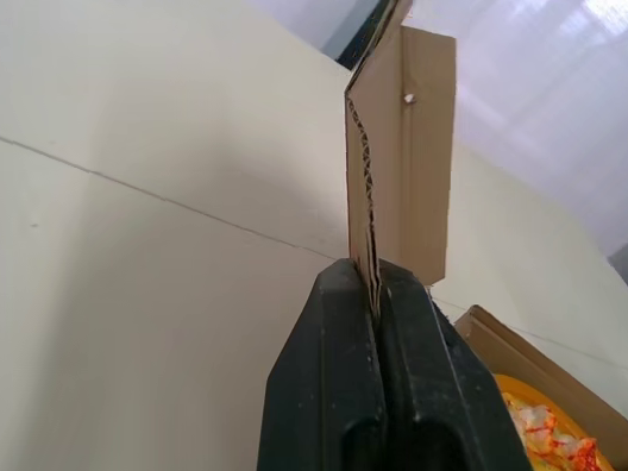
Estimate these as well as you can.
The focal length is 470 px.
- which is deeper point x=57, y=288 or point x=401, y=344
Options: point x=57, y=288 | point x=401, y=344
- point x=57, y=288
- If I'm looking through this camera, how far away is point x=554, y=157?
Options: 939 mm | 233 mm | 116 mm | 467 mm
- 939 mm
- How far is point x=559, y=139 from where the picture was taken?
Options: 916 mm | 604 mm
- 916 mm
- Is point x=408, y=320 less than 200 mm away from where the picture was taken?
Options: No | Yes
- Yes
- What's the z-distance of point x=403, y=297 from the camera?
Options: 37 mm | 18 mm | 74 mm | 149 mm
- 74 mm
- Compute the depth of point x=180, y=146 in camera coordinates.
Options: 528 mm | 304 mm
- 304 mm
